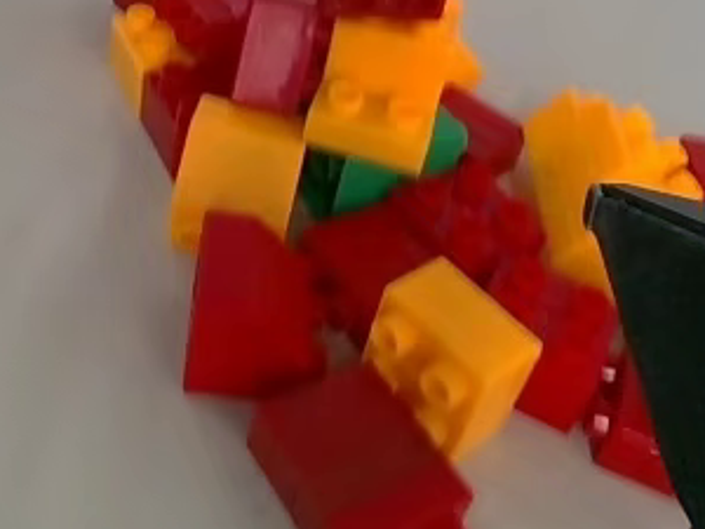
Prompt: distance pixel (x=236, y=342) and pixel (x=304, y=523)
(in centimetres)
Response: 4 cm

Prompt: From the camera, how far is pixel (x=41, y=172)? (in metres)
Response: 0.25 m

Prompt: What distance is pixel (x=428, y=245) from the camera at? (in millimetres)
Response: 238 mm

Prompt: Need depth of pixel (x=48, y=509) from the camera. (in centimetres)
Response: 19 cm

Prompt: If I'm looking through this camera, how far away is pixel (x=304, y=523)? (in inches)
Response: 8 in

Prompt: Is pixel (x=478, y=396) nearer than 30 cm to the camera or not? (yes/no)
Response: yes

